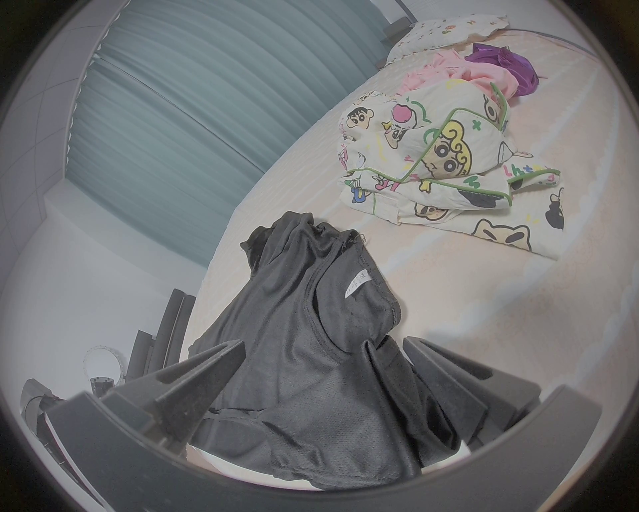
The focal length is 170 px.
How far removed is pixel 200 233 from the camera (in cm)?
186.7

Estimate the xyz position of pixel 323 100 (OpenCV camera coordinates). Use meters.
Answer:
(0.037, -1.212, 1.064)

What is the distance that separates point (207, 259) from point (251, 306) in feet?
8.003

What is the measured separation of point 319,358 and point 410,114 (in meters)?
0.251

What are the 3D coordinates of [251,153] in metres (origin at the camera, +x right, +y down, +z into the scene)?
(-0.592, -0.883, 1.308)

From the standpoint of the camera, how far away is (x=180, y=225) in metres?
1.713

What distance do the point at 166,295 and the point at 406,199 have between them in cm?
255.6

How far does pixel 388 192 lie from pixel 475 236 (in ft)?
0.292

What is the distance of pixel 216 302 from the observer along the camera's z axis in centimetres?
48.0

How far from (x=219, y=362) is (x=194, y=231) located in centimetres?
232.5

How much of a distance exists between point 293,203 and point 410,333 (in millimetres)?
374

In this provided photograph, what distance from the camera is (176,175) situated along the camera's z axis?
1305 millimetres

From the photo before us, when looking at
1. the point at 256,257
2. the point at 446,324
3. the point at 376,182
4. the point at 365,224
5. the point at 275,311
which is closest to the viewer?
the point at 446,324

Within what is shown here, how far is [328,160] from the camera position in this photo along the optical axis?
1.318 ft

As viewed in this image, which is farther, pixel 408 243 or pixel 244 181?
pixel 244 181

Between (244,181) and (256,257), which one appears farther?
(244,181)

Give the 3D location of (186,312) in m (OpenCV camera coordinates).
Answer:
(-1.570, 0.671, 1.667)

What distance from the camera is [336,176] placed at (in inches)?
12.78

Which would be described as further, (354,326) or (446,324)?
(354,326)

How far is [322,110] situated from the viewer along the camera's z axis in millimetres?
1120

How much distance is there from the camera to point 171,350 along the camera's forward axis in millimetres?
1297

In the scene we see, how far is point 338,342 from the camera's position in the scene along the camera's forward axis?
0.491 ft

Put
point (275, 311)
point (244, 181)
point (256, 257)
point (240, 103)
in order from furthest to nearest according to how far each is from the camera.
point (244, 181)
point (240, 103)
point (256, 257)
point (275, 311)
